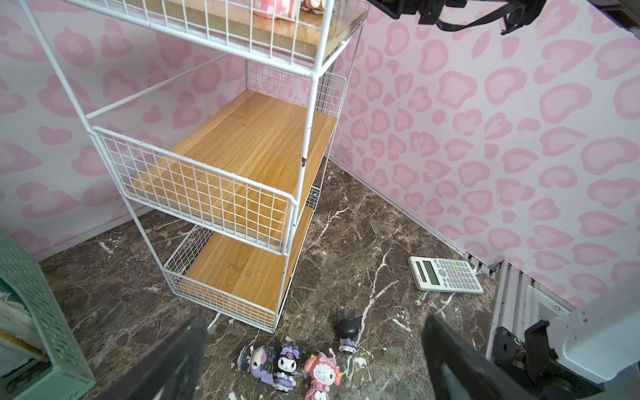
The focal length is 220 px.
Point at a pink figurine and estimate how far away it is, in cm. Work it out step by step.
Position in the image: (321, 365)
Endpoints: (311, 376), (341, 375)
Span in the image = √((341 − 311)² + (376 − 375)²) = 30 px
Physical span ≈ 4.9 cm
Depth = focal length × physical span / span in the image = 220 × 4.9 / 30 = 35.9 cm
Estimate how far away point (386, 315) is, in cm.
46.4
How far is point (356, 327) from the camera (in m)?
0.407
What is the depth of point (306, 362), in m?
0.363
